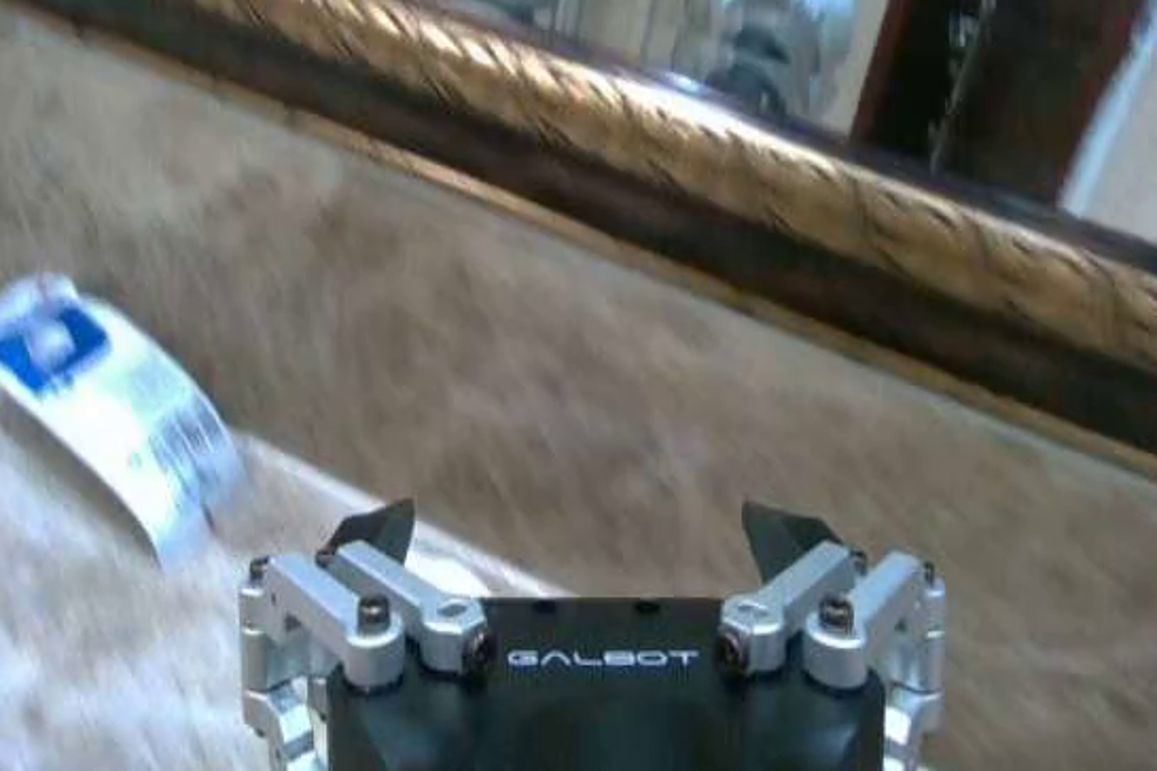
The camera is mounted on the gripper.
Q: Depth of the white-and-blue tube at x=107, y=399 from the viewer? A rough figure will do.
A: 30 cm.
